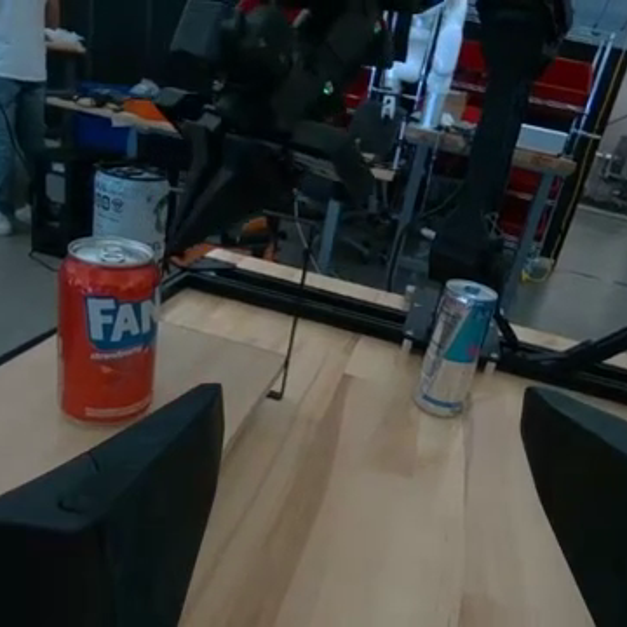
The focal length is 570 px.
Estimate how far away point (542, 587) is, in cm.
39.9
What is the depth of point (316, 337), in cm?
71.0
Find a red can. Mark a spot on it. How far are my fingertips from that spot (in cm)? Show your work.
Where the fingertips would meet: pixel (389, 417), depth ≈ 11.0 cm
Red can: pixel (110, 276), depth ≈ 35.7 cm
Ahead = object depth − fingertip depth = 35.7 − 11.0 = 24.7 cm
Right of the fingertips ≈ -15.4 cm
Down from the fingertips ≈ -4.6 cm
Total distance = √(ahead² + right² + down²) = √(24.7² + (-15.4)² + (-4.6)²) = 29.5 cm
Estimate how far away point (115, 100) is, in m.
3.18
